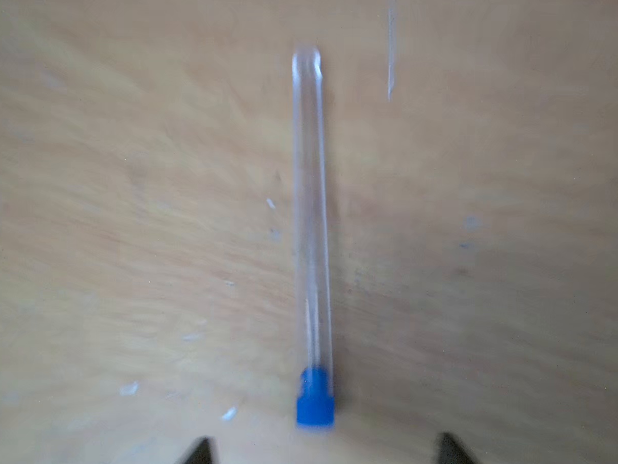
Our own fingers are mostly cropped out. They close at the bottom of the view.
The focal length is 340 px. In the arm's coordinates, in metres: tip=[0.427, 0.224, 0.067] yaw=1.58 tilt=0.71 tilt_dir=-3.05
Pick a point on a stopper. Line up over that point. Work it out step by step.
Stopper: at (315, 398)
Going straight down, the gripper lands at: (327, 423)
Offset right in the picture ~ -0.005 m
Offset up in the picture ~ 0.009 m
Picture right, in the arm's axes = (cos(yaw), sin(yaw)) = (cos(1.58), sin(1.58)) = (-0.009, 1.000)
Picture up, in the arm's axes = (-sin(yaw), cos(yaw)) = (-1.000, -0.009)
Move = offset right * picture right + offset up * picture up = -0.005 * (-0.009, 1.000) + 0.009 * (-1.000, -0.009) = (-0.009, -0.005) m
Target = tip + move = (0.427, 0.224) + (-0.009, -0.005) = (0.418, 0.219) m
Distance to move = sqrt((-0.009)**2 + (-0.005)**2) = 0.010 m
Lined up before moving (within 0.02 m)? 0.010 < 0.02, so yes
